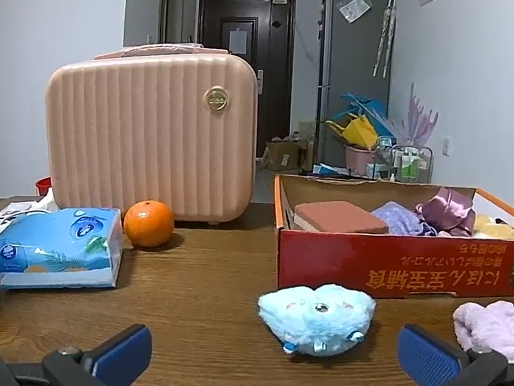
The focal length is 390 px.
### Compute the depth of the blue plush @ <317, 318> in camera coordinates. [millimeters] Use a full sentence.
Relative to the camera, the blue plush @ <317, 318> sits at a depth of 275 millimeters.

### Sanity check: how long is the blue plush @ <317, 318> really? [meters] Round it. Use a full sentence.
The longest measurement of the blue plush @ <317, 318> is around 0.08 meters.

